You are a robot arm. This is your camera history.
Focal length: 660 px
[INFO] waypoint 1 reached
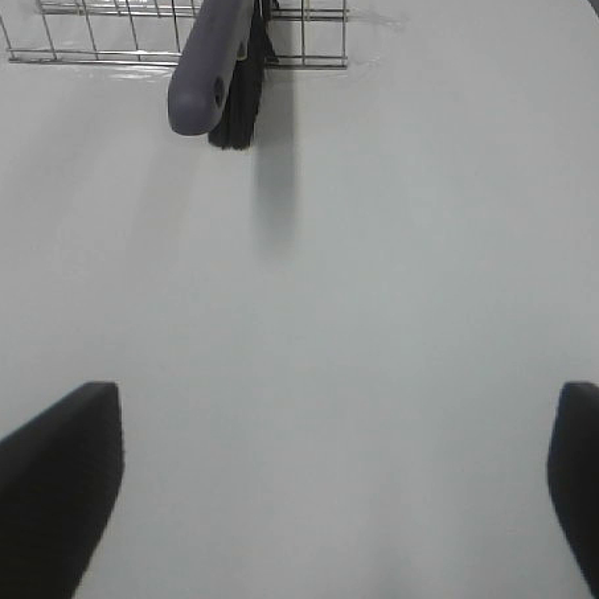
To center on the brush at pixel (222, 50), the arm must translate left.
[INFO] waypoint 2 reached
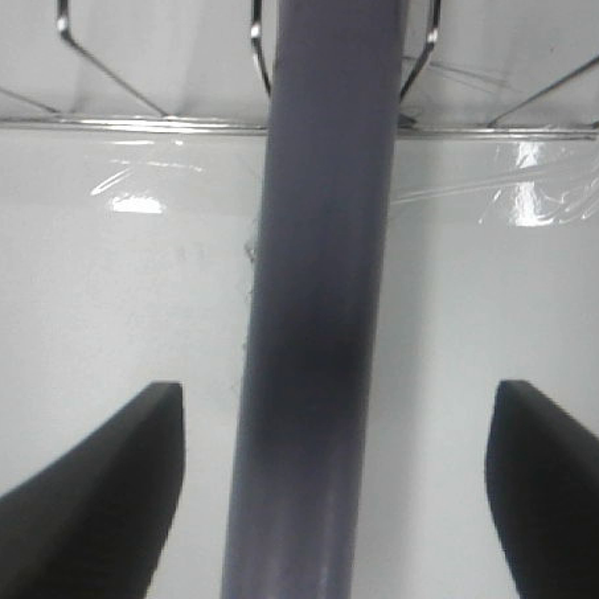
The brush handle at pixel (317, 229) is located 4.9 centimeters from the end effector's fingertips.
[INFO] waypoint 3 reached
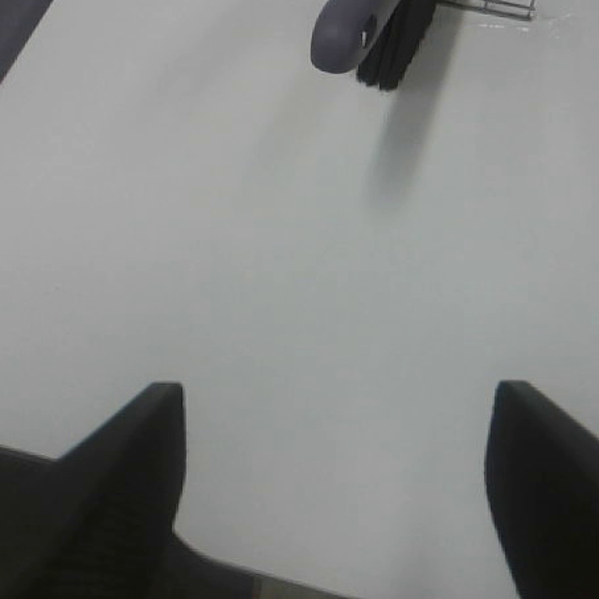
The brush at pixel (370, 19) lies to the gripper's right.
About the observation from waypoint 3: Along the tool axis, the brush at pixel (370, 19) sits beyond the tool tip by 25.0 centimeters.
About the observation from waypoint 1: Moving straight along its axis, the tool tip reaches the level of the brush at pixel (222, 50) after 30.3 centimeters.
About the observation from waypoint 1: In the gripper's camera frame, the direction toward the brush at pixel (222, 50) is up.
